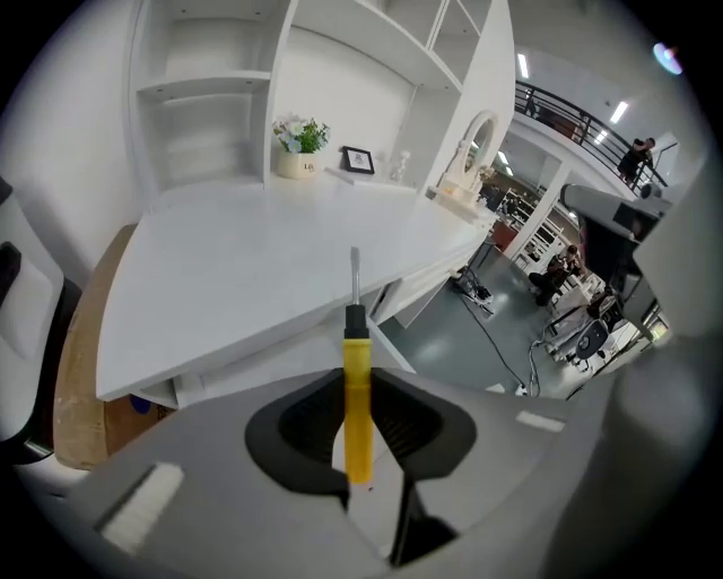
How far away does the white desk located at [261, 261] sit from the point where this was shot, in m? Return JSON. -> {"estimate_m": 0.186}
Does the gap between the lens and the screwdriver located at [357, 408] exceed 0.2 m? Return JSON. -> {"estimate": false}
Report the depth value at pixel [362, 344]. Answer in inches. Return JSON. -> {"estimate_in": 4.5}
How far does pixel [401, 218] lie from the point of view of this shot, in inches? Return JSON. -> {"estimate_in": 15.5}
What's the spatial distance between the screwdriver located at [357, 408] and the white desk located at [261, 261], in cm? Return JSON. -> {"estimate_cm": 18.0}
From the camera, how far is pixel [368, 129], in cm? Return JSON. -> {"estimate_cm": 59.2}
